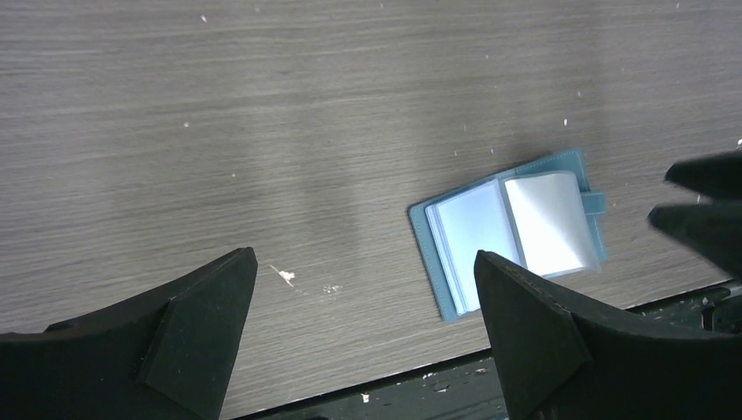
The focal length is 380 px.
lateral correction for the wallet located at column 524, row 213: Right
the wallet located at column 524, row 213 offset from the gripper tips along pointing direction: 12.1 cm
